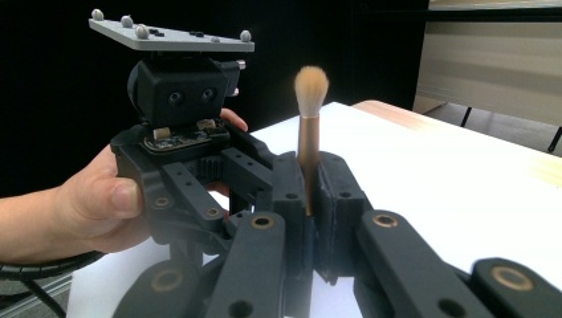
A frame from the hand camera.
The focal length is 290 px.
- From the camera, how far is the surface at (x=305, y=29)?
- 129 centimetres.
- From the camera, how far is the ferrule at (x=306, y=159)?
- 9 centimetres.
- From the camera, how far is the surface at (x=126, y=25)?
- 16 centimetres.
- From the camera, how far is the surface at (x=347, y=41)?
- 145 centimetres.
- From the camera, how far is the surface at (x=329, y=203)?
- 8 centimetres.
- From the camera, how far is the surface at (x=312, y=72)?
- 8 centimetres.
